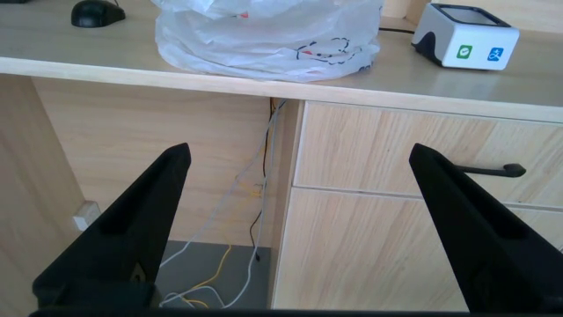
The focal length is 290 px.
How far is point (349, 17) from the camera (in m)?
0.277
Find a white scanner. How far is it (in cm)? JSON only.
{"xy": [465, 37], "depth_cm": 36.6}
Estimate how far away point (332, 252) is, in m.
0.479
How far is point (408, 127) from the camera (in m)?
0.320
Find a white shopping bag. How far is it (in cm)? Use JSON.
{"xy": [263, 35], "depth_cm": 26.4}
